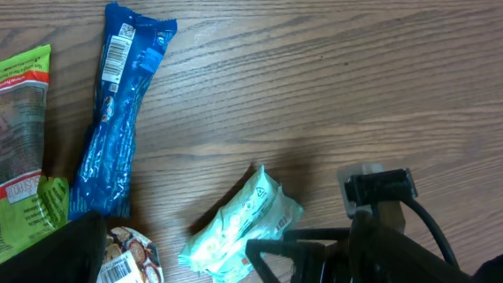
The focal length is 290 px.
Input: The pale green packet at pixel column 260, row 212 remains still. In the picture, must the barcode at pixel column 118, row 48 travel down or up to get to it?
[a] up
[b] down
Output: b
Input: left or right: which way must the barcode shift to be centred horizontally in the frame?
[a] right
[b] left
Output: a
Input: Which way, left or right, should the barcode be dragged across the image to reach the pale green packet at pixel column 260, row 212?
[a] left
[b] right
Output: b
